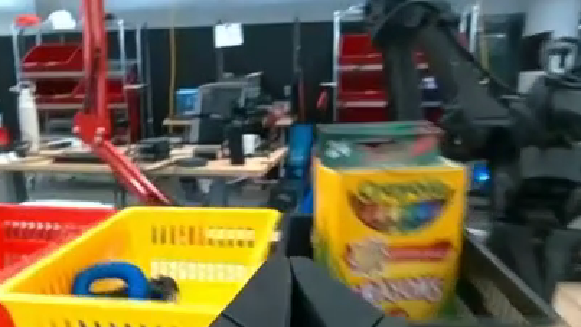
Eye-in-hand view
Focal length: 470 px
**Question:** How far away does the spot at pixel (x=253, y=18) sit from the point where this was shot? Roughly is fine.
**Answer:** approx. 4732 millimetres

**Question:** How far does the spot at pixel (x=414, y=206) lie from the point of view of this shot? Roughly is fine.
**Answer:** approx. 244 millimetres

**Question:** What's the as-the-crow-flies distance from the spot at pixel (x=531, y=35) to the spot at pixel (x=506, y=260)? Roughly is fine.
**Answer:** approx. 4506 millimetres

